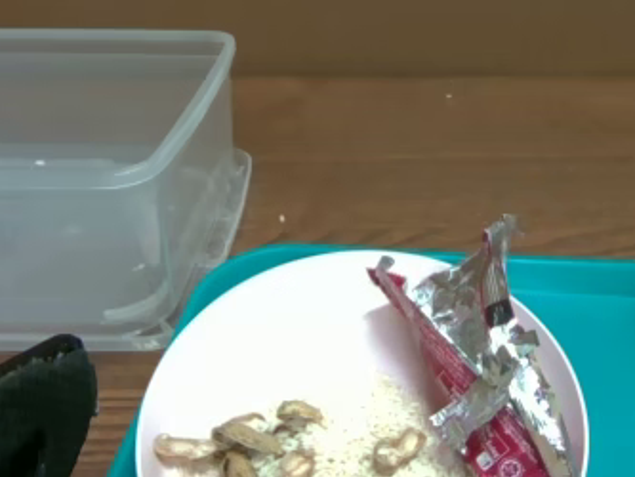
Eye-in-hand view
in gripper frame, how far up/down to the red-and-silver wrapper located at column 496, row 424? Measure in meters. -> Down 0.127 meters.
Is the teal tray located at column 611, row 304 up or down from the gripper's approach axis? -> Down.
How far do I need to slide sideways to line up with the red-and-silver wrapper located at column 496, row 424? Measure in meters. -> Right 0.041 meters.
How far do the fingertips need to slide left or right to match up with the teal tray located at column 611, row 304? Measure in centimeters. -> Right 12.2 centimeters.
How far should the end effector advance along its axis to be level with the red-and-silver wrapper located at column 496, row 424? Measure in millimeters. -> Approx. 96 millimeters.
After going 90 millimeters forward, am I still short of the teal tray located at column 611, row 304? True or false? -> True.
